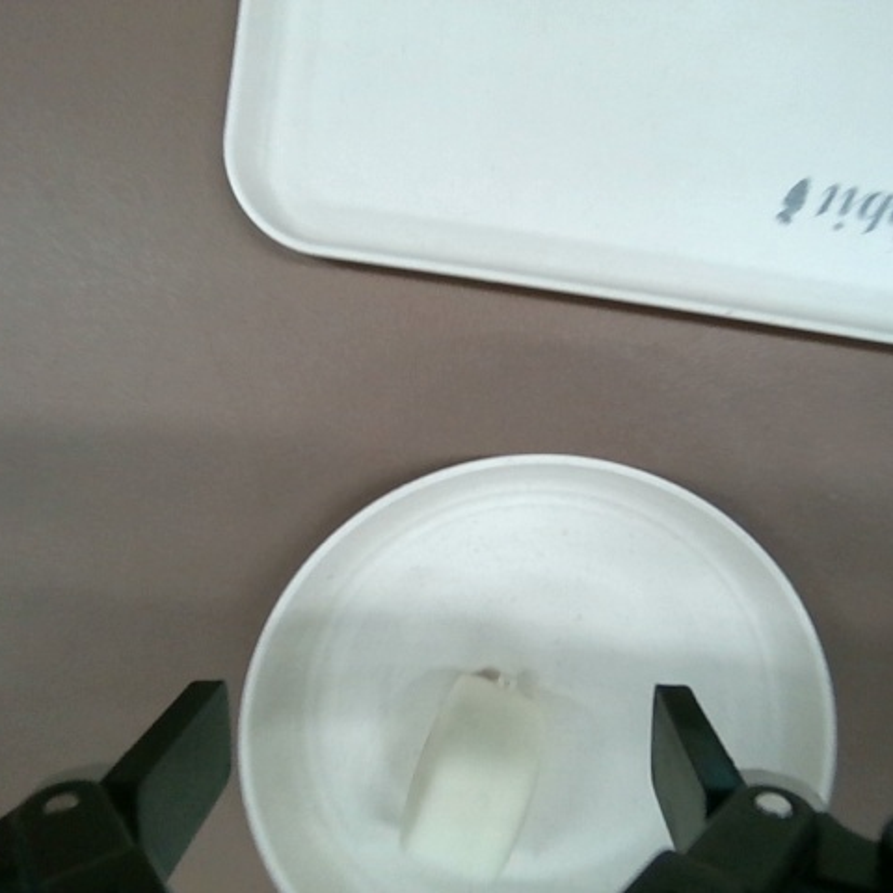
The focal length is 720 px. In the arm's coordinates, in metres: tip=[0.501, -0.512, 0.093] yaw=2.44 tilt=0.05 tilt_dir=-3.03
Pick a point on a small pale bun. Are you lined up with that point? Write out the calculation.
Small pale bun: at (475, 774)
Where the gripper would land: (449, 613)
Offset right in the image ≈ 0.008 m
Offset up in the image ≈ -0.048 m
Image right, in the arm's axes = (cos(yaw), sin(yaw)) = (cos(2.44), sin(2.44)) = (-0.764, 0.645)
Image up, in the arm's axes = (-sin(yaw), cos(yaw)) = (-0.645, -0.764)
Move = offset right · image right + offset up · image up = 0.008 · (-0.764, 0.645) + (-0.048) · (-0.645, -0.764) = (0.025, 0.042) m
Goal = tip + move = (0.501, -0.512) + (0.025, 0.042) = (0.526, -0.470) m
Length of the move = √(0.025² + 0.042²) = 0.049 m
Lined up (within 0.02 m)? 0.049 ≥ 0.02, so no
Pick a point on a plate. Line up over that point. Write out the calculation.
Plate: at (631, 557)
Where the gripper would land: (449, 613)
Offset right in the image ≈ 0.065 m
Offset up in the image ≈ 0.019 m
Image right, in the arm's axes = (cos(yaw), sin(yaw)) = (cos(2.44), sin(2.44)) = (-0.764, 0.645)
Image up, in the arm's axes = (-sin(yaw), cos(yaw)) = (-0.645, -0.764)
Move = offset right · image right + offset up · image up = 0.065 · (-0.764, 0.645) + 0.019 · (-0.645, -0.764) = (-0.062, 0.027) m
Goal = tip + move = (0.501, -0.512) + (-0.062, 0.027) = (0.439, -0.485) m
Length of the move = √((-0.062)² + 0.027²) = 0.068 m
Lined up before the move (within 0.02 m)? 0.068 ≥ 0.02, so no
